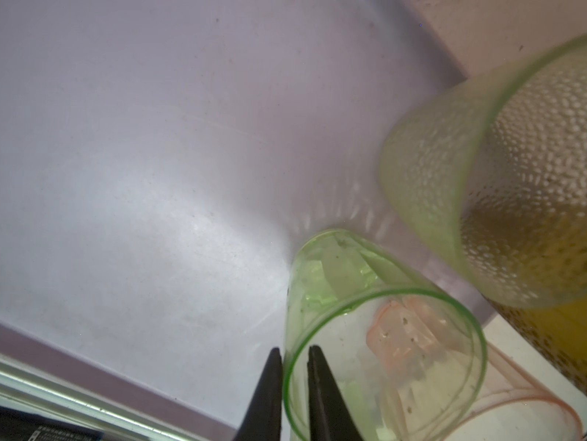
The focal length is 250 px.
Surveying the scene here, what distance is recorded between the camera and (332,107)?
129 mm

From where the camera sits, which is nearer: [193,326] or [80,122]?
[80,122]

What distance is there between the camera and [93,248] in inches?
5.43

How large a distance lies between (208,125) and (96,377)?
169 mm

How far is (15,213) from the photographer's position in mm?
128

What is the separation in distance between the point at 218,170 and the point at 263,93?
0.04 metres

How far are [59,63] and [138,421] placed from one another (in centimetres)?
22.2

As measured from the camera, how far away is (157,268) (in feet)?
0.48

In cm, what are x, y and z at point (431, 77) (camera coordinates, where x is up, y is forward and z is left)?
(7.1, 13.0, -7.3)

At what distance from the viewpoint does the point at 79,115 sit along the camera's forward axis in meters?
0.12

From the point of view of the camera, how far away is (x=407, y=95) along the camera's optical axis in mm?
131

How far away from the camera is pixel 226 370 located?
175 millimetres

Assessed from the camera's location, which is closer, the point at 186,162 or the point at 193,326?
the point at 186,162

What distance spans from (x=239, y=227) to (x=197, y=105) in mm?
63

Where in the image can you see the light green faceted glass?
(320, 275)

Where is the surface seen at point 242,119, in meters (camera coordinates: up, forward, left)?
(0.048, 0.126, 0.026)

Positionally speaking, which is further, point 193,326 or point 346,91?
point 193,326

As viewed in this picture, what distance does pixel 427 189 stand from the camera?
0.08m
